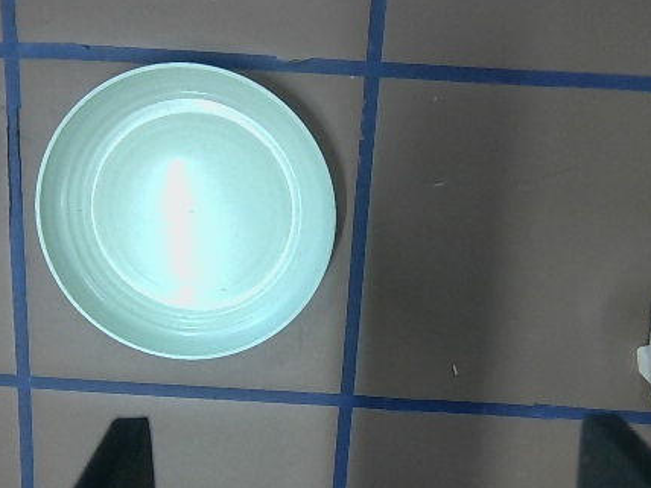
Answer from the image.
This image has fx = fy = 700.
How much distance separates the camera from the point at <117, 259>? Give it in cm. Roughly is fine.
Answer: 49cm.
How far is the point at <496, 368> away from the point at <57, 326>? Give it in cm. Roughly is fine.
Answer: 32cm.
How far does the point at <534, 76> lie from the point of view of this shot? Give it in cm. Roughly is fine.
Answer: 48cm.
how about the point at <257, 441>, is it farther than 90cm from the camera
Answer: No.
